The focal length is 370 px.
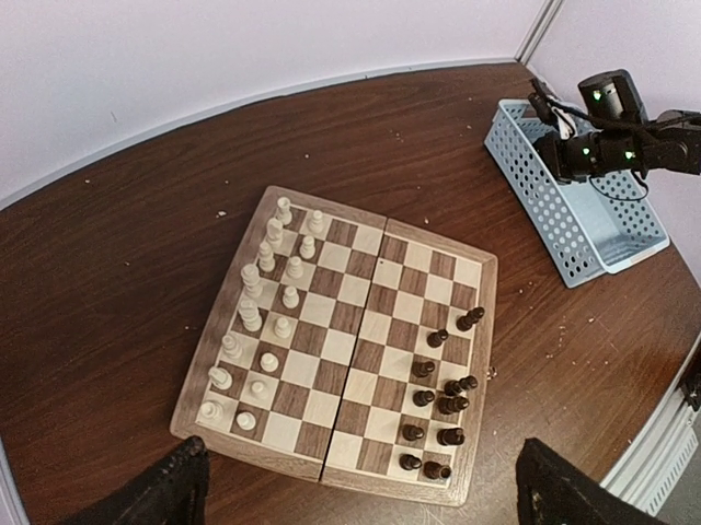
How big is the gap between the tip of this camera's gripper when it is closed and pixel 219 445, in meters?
0.252

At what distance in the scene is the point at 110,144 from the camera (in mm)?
431

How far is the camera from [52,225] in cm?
36.3

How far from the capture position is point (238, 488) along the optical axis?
294 mm

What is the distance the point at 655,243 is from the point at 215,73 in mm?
704

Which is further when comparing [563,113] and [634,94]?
[563,113]

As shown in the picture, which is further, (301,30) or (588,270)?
(301,30)

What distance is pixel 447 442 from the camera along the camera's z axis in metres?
0.305

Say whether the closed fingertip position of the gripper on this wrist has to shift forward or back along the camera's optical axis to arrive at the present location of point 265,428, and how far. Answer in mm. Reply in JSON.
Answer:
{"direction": "forward", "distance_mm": 209}

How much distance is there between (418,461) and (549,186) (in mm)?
374

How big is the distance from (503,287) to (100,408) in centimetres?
48.2

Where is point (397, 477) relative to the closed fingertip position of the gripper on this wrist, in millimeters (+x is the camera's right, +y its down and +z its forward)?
(32, 134, 209)

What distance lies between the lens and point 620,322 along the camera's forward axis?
0.455 m

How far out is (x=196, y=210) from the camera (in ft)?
1.342

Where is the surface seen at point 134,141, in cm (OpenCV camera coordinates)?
(-32.7, -19.0, 44.1)

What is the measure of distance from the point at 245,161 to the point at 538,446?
0.460 m

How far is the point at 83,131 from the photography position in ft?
1.286

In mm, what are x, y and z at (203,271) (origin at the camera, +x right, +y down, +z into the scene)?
(-172, -2, 379)

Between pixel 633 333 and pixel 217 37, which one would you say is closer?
pixel 217 37

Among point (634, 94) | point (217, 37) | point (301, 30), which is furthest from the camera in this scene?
point (301, 30)

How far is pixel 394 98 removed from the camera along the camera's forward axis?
0.559m

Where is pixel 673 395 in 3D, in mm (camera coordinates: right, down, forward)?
(496, 194, 419)

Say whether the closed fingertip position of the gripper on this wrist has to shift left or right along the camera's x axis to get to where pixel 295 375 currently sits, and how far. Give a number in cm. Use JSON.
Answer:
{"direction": "left", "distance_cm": 6.1}

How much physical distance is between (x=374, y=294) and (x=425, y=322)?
60mm

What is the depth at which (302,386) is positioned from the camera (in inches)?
12.75

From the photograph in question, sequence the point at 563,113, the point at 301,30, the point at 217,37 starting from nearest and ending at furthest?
the point at 217,37 < the point at 563,113 < the point at 301,30

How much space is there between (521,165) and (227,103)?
448 mm
